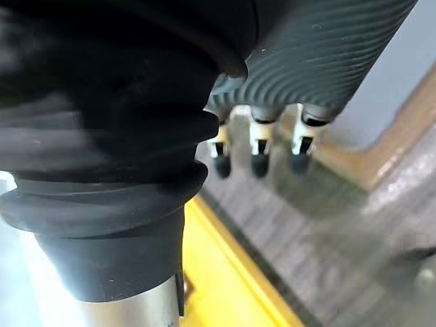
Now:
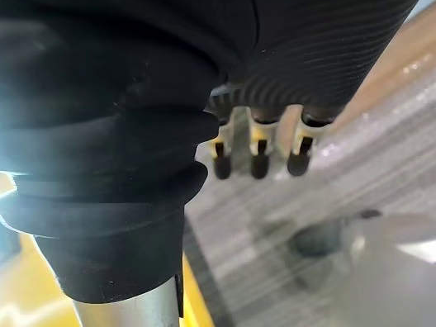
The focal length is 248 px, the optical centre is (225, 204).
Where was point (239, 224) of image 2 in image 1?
[338, 269]
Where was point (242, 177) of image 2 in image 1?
[323, 219]
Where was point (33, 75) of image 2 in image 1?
on the gripper
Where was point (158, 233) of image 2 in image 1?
on the gripper
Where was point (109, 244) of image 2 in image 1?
on the gripper
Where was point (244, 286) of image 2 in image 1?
out of view
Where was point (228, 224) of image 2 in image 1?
[324, 271]
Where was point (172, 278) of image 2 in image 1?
on the gripper
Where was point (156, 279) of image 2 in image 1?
on the gripper
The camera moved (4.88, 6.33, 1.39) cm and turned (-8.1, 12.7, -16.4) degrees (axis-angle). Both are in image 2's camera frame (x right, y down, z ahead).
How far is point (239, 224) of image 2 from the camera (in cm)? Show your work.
Same point in image 1: (338, 269)
Lens distortion: small
With the camera's turn undone = (338, 269) rotated by (8.1, -12.7, 16.4) degrees = (259, 249)
Parallax in y = 249 - 224 = 25 px
Pixels from centre = 249 - 204 = 45 px
Depth = (focal length × move down - pixels from centre × move ahead) / parallax = (248 × 6.33 - 45 × 1.39) / 25 = (1569.84 - 62.55) / 25 = 1507.29 / 25 = 60.3 cm
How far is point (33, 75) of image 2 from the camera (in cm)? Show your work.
Same point in image 1: it moves with the camera, so can't triangulate
Depth by eye ≈ 4.1 cm
